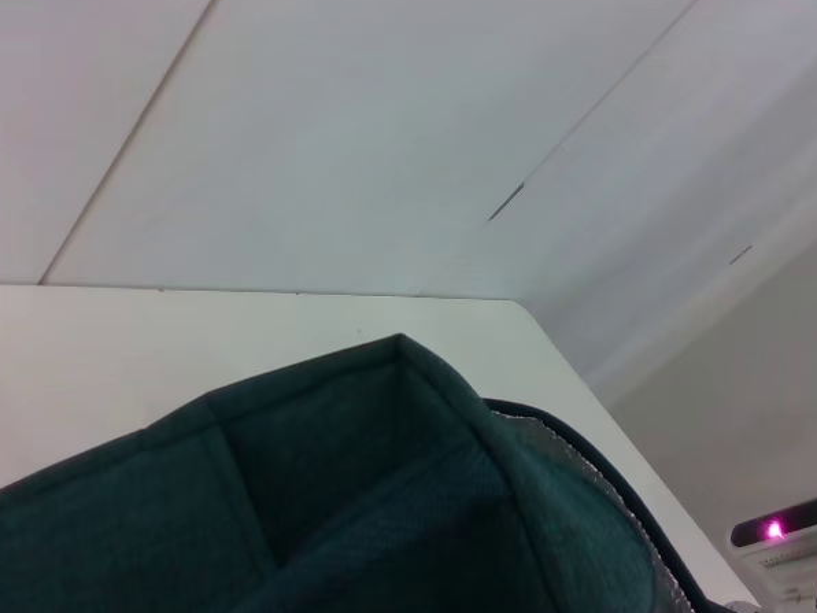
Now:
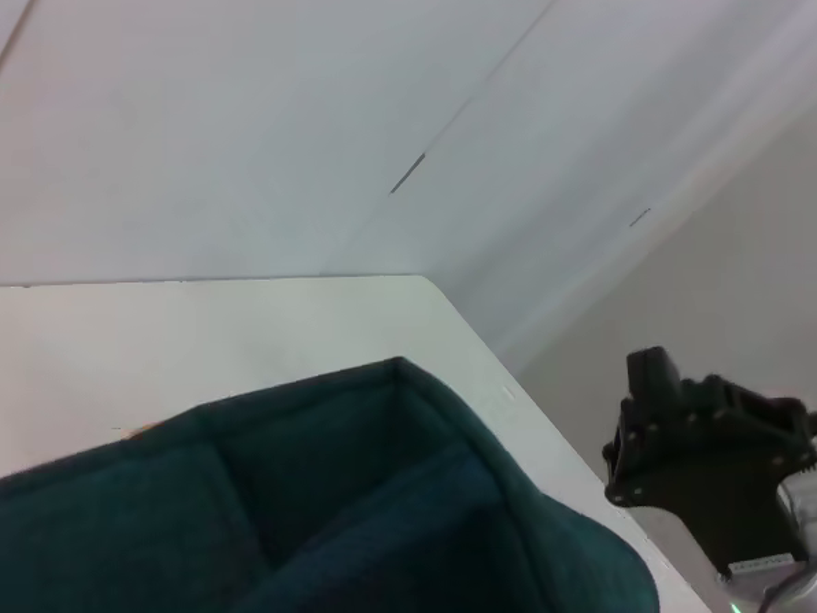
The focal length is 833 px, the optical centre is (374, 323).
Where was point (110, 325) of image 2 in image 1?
[230, 328]
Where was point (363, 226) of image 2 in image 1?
[462, 250]
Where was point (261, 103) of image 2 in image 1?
[376, 131]
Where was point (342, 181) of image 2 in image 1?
[444, 206]
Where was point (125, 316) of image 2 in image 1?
[243, 321]
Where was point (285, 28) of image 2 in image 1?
[403, 63]
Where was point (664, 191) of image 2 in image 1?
[766, 229]
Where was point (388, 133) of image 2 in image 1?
[490, 162]
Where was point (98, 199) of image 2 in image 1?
[228, 213]
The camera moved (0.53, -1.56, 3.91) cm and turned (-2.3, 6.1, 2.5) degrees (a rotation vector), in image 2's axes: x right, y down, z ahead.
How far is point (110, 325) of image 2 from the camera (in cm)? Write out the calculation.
In image 1: (230, 328)
Lens distortion: small
Corrected for the turn = (230, 328) rotated by (2.3, -6.1, -2.5) degrees = (136, 303)
Parallax in x = 136 - 110 = 26 px
Pixels from centre = 136 - 374 = -238 px
Depth = (focal length * move right - pixels from centre * move ahead) / parallax = (833 * 0.53 - (-238) * 3.91) / 26 = (441.49 - (-930.58)) / 26 = 1372.07 / 26 = 52.8 cm
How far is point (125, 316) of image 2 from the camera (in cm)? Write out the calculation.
In image 1: (243, 321)
Lens distortion: small
Corrected for the turn = (243, 321) rotated by (2.3, -6.1, -2.5) degrees = (149, 295)
Parallax in x = 149 - 125 = 24 px
Pixels from centre = 149 - 374 = -225 px
Depth = (focal length * move right - pixels from centre * move ahead) / parallax = (833 * 0.53 - (-225) * 3.91) / 24 = (441.49 - (-879.75)) / 24 = 1321.24 / 24 = 55.1 cm
